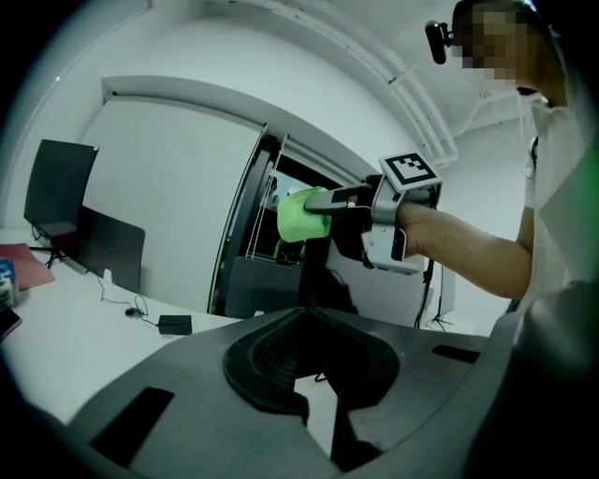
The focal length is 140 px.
1. How far into the scene is the cloth seen at <299, 213>, counting from the camera? Measure in cm. Leave out the unit.
22.5
2. What's the distance between pixel <390, 127> and the cloth seen at <299, 213>? Measure in cm. Leave out the unit.
163.0
3. Pixel <269, 275> closer than 24 cm to the lens?
nope
4. How far does the camera sit from pixel <193, 183>? Measure in cm. Leave out the unit.
56.6
5. closest to cam between pixel <308, 131> and pixel <196, 287>?
pixel <196, 287>
6. Which is the far one, pixel <255, 295> or pixel <390, 127>?
pixel <390, 127>
7. What is the depth value of pixel <402, 178>? Measure in cm. Leave out the unit.
13.8
8. If you stretched a string from pixel <255, 295> straight to pixel <269, 275>, how long would it be? Measure in cm. Leave out the unit.
9.1
